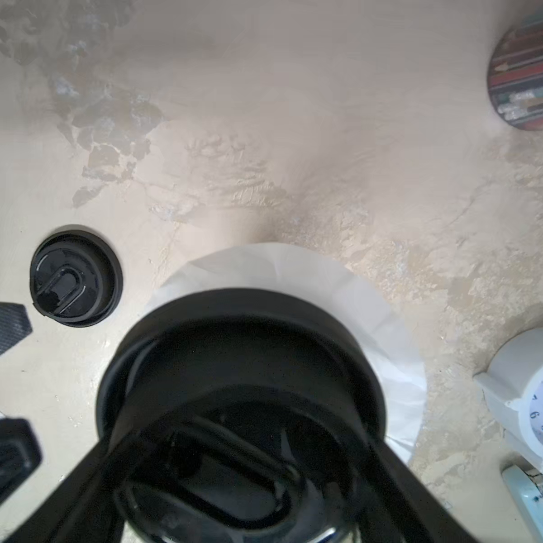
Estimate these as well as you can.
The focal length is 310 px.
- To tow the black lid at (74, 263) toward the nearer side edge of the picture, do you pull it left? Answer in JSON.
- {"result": "yes"}
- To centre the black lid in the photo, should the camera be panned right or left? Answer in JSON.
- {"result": "left"}
